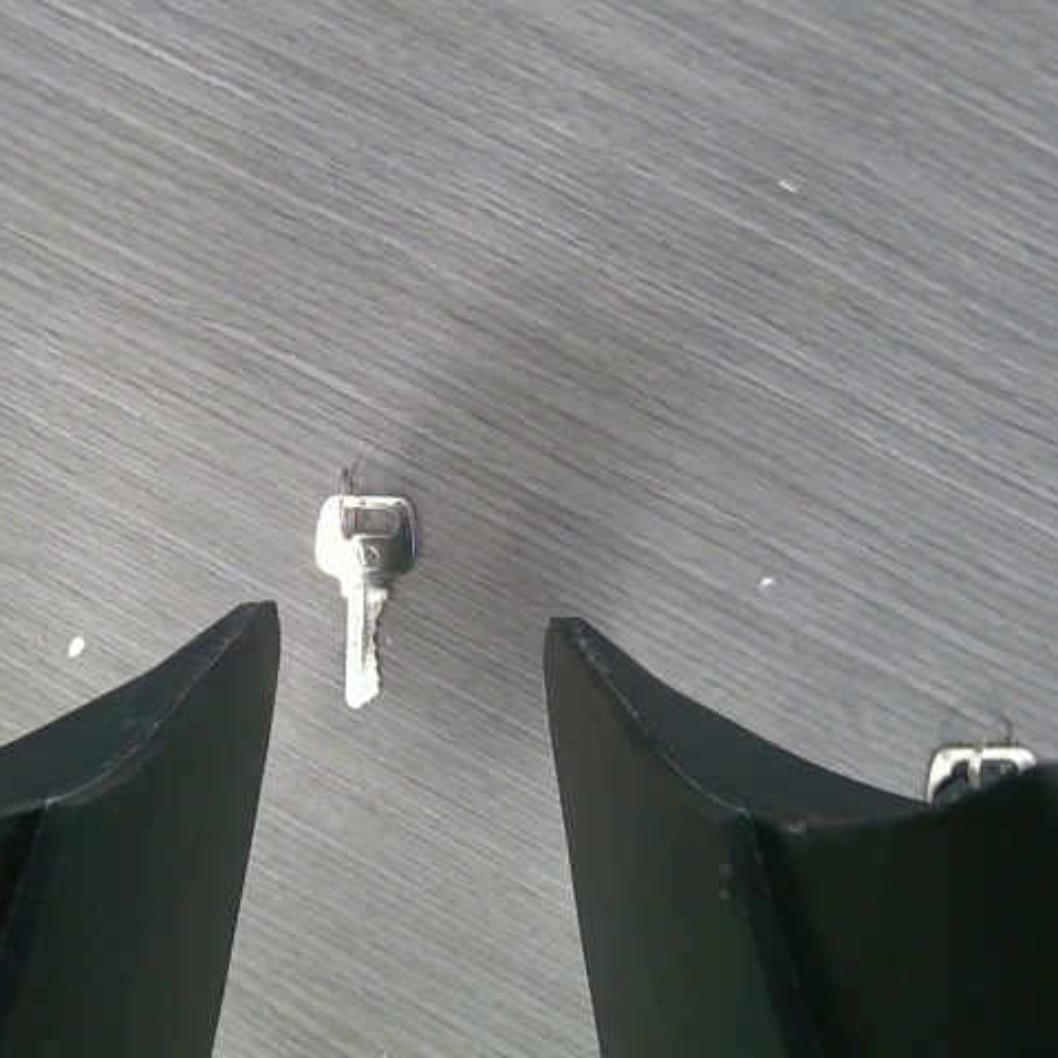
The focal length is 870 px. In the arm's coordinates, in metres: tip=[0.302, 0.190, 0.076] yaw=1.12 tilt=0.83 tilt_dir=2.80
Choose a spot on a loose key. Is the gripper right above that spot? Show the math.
Loose key: at (366, 563)
Going straight down, the gripper lands at: (440, 589)
Error right in the picture ≈ -0.018 m
Error up in the picture ≈ 0.006 m
Picture right, in the arm's axes = (cos(yaw), sin(yaw)) = (cos(1.12), sin(1.12)) = (0.436, 0.900)
Picture up, in the arm's axes = (-sin(yaw), cos(yaw)) = (-0.900, 0.436)
Move = error right × picture right + error up × picture up = -0.018 × (0.436, 0.900) + 0.006 × (-0.900, 0.436) = (-0.013, -0.014) m
New position = tip + move = (0.302, 0.190) + (-0.013, -0.014) = (0.289, 0.176) m
Distance to move = √((-0.013)² + (-0.014)²) = 0.019 m
Lined up (within 0.02 m)? 0.019 < 0.02, so yes
